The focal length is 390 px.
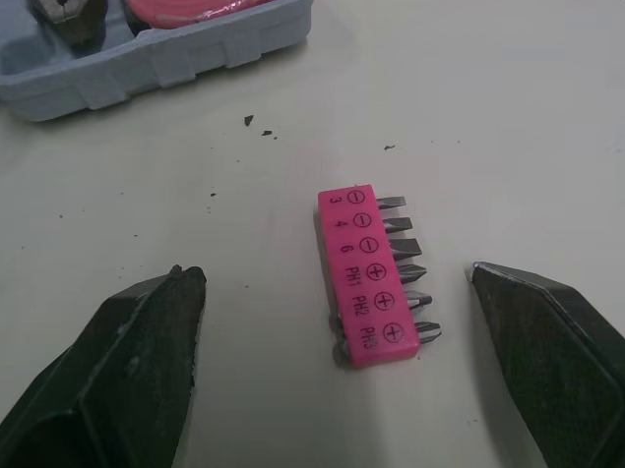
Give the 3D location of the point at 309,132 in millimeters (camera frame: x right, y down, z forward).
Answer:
(-1, -35, 133)

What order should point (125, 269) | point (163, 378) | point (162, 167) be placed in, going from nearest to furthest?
point (163, 378) < point (125, 269) < point (162, 167)

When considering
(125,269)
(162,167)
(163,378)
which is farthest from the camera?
(162,167)

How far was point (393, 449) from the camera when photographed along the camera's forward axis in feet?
0.266

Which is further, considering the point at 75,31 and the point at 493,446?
the point at 75,31

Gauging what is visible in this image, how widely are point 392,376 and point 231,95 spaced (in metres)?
0.112

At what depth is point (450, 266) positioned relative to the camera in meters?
0.102

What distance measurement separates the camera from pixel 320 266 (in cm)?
10.4

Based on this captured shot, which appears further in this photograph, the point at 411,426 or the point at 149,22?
the point at 149,22

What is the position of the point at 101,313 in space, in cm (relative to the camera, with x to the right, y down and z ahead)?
(-3.6, 1.4, 6.7)

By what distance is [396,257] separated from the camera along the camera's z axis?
0.098 metres

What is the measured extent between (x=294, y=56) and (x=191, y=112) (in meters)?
0.048

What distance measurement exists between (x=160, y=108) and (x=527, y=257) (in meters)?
0.130

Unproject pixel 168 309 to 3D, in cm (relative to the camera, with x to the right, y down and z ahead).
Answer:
(-2.9, 1.5, 7.7)

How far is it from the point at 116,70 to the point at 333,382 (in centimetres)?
11.8

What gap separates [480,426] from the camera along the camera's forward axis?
0.271 ft

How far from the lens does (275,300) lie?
0.100 meters

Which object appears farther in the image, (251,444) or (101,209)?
(101,209)

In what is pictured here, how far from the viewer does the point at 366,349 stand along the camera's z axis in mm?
85

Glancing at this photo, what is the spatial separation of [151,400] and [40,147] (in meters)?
0.112

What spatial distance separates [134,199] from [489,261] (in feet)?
0.347

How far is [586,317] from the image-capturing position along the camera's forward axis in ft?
0.212

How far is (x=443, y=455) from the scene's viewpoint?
0.262ft
